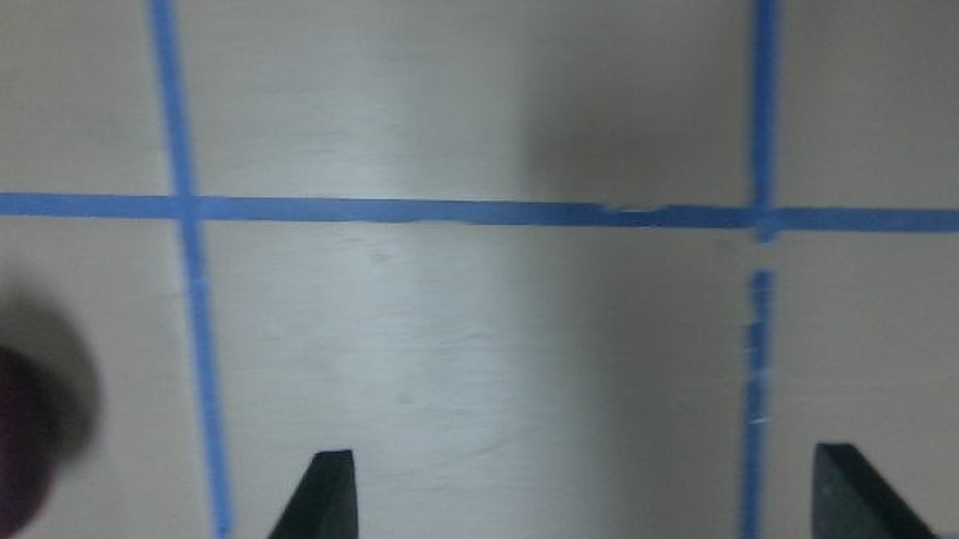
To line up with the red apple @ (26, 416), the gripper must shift left.
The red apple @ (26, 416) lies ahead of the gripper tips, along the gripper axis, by 143 mm.
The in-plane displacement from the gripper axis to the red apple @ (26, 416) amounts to 219 mm left and 52 mm down.
